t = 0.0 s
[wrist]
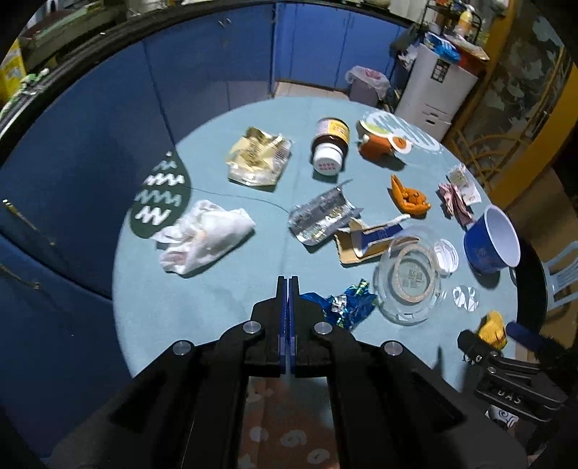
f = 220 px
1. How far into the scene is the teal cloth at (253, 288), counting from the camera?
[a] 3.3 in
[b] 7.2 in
b
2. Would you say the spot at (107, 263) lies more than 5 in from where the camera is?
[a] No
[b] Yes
b
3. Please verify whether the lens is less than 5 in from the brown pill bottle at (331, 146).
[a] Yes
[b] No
b
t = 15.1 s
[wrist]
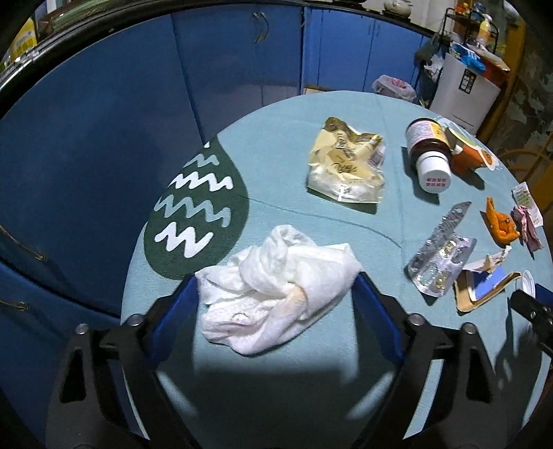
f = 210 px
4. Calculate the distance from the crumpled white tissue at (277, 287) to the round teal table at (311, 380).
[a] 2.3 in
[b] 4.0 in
a
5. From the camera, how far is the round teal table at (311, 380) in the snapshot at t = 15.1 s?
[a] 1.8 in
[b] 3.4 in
b
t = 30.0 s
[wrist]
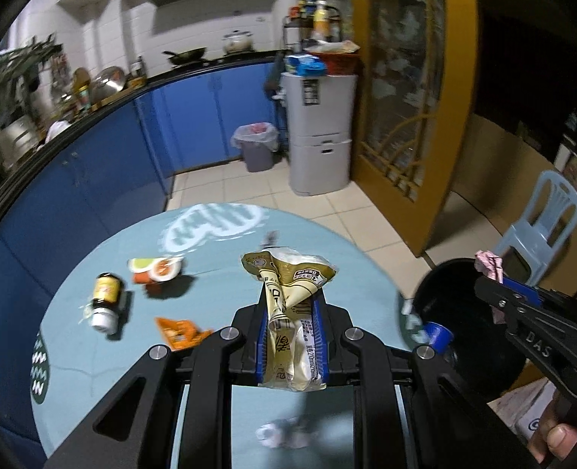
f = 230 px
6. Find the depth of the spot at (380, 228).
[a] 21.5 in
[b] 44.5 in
b
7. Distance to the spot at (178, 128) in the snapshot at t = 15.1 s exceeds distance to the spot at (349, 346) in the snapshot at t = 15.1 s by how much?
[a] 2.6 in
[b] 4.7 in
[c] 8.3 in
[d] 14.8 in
c
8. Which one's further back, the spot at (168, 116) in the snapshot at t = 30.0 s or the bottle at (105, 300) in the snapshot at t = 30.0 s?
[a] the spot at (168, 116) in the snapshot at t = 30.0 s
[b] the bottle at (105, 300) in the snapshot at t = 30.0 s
a
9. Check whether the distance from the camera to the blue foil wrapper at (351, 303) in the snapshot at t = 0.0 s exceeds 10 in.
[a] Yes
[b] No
b
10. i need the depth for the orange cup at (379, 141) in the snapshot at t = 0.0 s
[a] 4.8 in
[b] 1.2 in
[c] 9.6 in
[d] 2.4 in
c
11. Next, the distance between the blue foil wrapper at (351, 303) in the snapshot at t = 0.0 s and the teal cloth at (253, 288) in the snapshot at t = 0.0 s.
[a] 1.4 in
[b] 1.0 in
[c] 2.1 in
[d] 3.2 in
d
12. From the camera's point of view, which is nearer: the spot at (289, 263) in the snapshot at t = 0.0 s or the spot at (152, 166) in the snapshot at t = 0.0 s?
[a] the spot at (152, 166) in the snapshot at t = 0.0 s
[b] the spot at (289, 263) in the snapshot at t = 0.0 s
b
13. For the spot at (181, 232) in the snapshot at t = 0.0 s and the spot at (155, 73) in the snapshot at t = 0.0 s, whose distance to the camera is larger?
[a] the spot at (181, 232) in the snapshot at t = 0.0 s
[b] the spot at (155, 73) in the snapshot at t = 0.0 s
b
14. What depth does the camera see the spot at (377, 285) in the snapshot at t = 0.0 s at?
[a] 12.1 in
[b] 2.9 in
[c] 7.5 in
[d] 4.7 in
c
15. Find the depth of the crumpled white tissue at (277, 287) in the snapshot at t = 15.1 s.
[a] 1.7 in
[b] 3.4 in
b
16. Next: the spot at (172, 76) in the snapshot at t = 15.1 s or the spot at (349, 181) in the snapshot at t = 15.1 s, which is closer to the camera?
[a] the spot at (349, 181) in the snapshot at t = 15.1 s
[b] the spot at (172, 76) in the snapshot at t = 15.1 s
a
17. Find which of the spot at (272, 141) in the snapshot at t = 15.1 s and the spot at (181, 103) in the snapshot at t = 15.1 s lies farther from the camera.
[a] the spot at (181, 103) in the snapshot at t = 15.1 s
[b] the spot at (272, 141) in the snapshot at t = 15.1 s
a
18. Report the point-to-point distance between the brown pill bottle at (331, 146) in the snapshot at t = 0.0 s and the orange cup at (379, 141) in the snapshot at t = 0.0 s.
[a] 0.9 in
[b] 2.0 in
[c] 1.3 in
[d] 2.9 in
d
